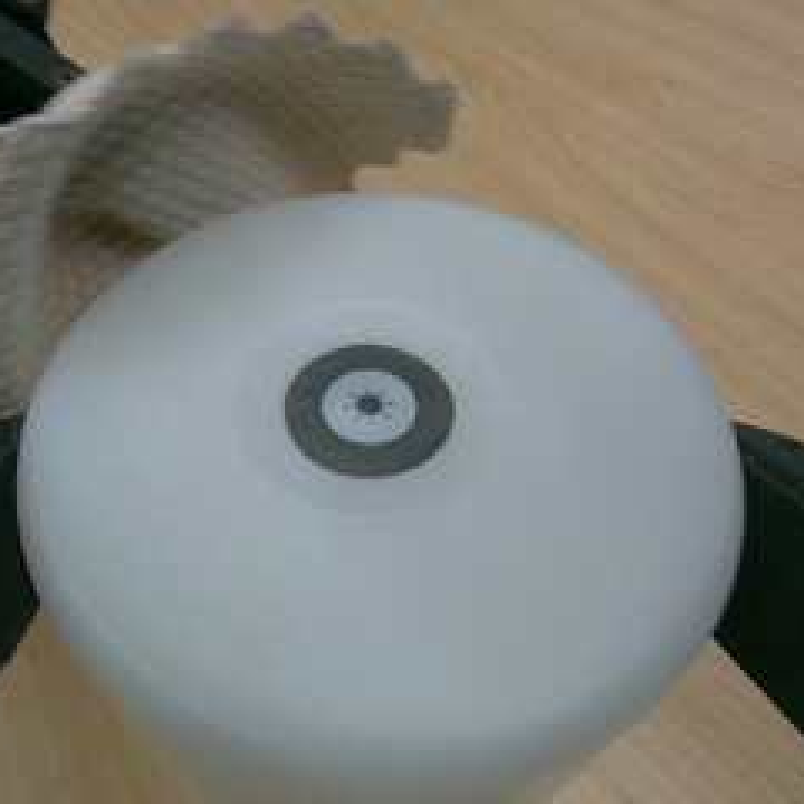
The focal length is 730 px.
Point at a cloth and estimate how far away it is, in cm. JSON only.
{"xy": [15, 242], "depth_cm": 10.2}
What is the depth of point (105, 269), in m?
0.12
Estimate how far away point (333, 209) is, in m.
0.09
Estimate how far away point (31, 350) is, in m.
0.11
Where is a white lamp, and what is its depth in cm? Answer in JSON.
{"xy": [380, 480], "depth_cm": 6.9}
